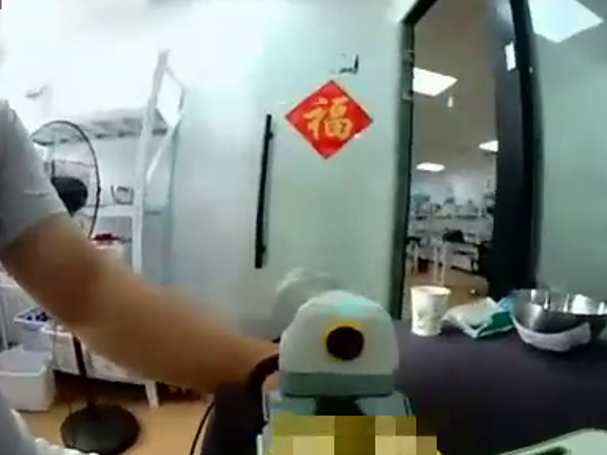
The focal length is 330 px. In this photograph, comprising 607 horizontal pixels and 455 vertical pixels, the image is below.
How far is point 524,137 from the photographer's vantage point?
0.729 meters

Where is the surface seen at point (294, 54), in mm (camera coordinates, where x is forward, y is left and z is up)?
(1696, 86, 972)

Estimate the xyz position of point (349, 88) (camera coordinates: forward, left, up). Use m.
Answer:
(1.686, -0.222, 0.755)

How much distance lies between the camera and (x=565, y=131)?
0.616 metres

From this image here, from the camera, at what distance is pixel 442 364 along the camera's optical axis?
42.1 centimetres

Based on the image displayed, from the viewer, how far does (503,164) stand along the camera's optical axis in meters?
0.811

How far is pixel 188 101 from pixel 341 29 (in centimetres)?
94.8

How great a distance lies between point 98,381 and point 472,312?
197.1 cm

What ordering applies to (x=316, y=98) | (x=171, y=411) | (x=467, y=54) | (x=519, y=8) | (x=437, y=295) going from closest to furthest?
(x=437, y=295) < (x=519, y=8) < (x=467, y=54) < (x=171, y=411) < (x=316, y=98)

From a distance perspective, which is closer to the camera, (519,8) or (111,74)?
(519,8)

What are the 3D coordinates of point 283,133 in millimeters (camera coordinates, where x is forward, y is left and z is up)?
(1700, 116, 494)

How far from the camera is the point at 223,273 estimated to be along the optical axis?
172.7 cm

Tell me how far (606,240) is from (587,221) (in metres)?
0.072

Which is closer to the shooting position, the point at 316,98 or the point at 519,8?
the point at 519,8

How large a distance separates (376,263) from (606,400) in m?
1.460

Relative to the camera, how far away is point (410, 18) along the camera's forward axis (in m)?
1.597

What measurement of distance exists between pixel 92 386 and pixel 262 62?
2.044 m

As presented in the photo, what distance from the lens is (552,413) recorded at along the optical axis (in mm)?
251

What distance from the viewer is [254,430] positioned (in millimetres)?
262

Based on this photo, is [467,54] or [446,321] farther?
[467,54]

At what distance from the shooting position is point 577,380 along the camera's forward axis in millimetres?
313

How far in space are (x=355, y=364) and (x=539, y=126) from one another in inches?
34.47

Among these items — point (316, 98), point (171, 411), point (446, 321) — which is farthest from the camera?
point (316, 98)
